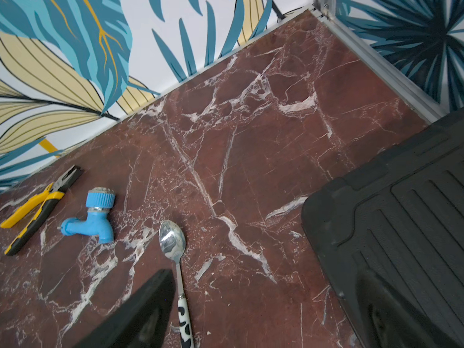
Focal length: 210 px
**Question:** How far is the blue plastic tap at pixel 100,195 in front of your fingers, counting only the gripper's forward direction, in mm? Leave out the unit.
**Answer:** 213

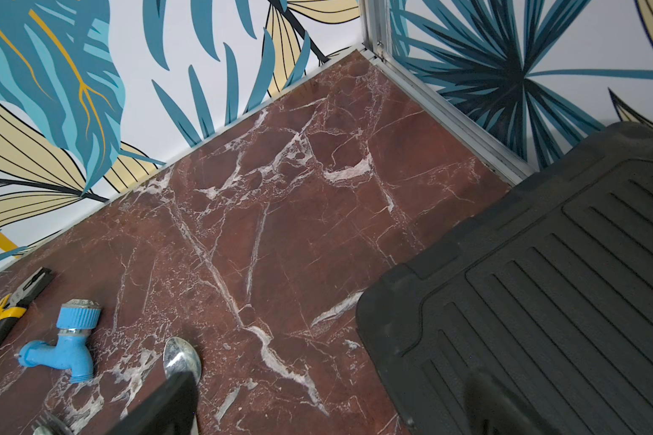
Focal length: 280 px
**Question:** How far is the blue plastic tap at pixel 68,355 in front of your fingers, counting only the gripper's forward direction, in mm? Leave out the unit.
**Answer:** 158

